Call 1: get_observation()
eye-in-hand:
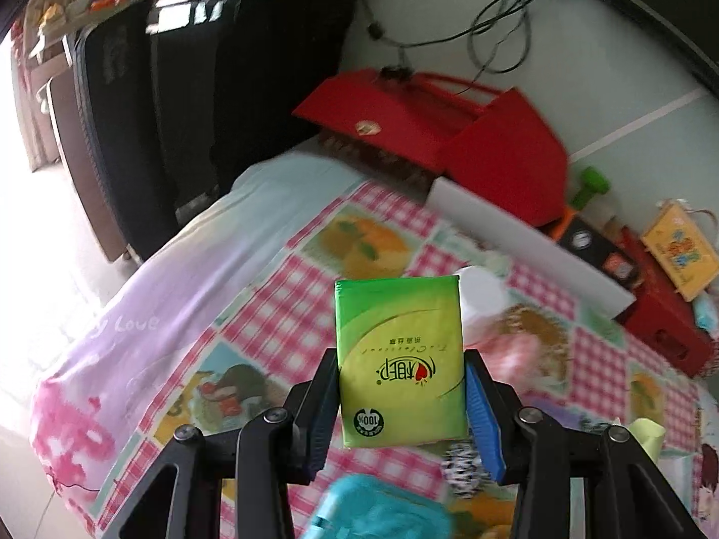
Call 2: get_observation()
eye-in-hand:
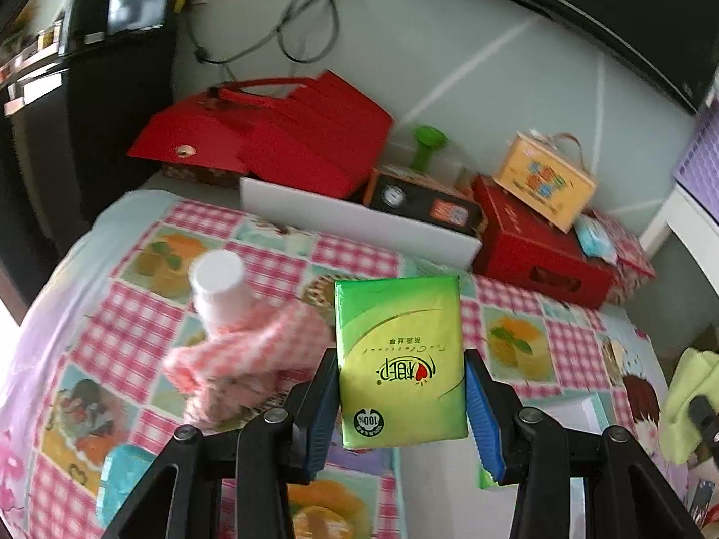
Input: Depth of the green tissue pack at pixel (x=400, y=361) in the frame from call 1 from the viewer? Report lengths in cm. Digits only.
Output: 10.2
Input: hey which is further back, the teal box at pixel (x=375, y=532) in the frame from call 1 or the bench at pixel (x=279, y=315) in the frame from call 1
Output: bench
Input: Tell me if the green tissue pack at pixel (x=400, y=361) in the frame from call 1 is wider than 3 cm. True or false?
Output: True
